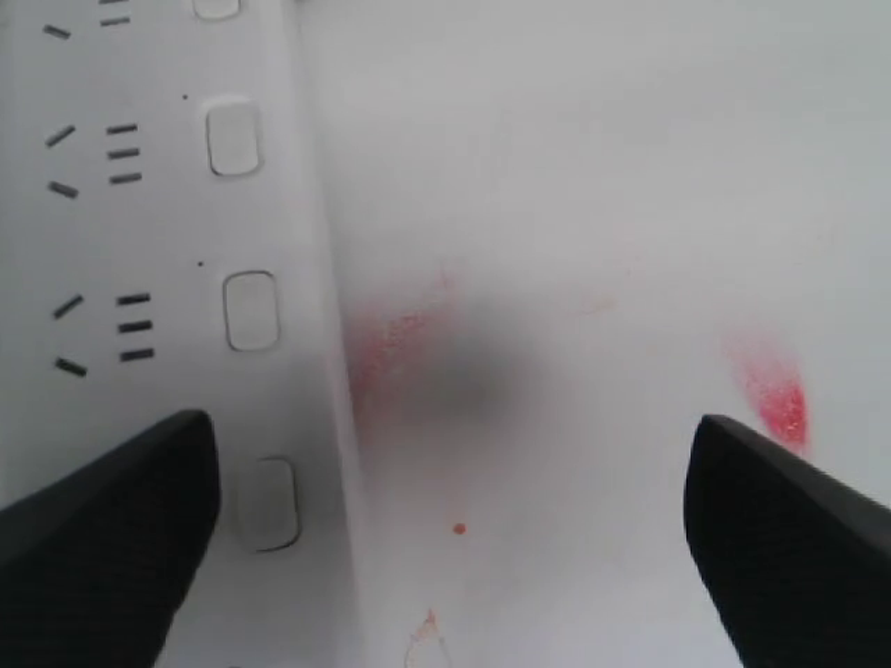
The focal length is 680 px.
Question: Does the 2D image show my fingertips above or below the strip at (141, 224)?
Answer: below

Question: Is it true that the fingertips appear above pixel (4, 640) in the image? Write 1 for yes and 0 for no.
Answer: 1

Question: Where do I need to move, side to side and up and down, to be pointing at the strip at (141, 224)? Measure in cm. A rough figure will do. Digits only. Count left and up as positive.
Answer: 7, 4

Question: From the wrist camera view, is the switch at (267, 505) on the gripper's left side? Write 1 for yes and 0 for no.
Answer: 1

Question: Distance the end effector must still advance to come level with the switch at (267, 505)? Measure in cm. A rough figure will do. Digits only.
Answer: 2

